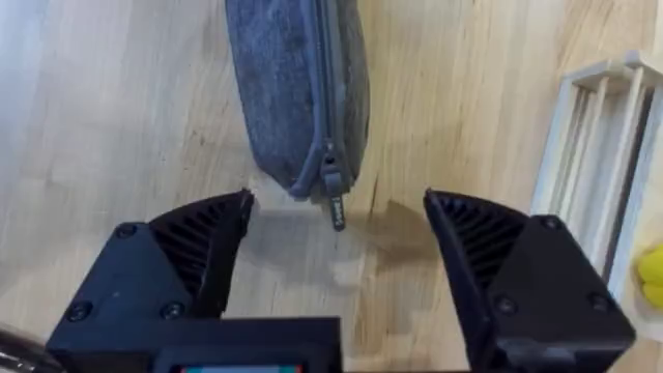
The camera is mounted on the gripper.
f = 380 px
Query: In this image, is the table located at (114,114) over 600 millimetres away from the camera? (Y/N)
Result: N.
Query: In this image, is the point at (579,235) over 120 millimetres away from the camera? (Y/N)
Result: Y.
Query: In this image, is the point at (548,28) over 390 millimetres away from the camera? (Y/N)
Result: N.
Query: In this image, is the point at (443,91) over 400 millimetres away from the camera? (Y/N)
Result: N.
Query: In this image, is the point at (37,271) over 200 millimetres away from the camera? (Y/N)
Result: Y.
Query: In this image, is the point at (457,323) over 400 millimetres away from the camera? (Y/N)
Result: N.
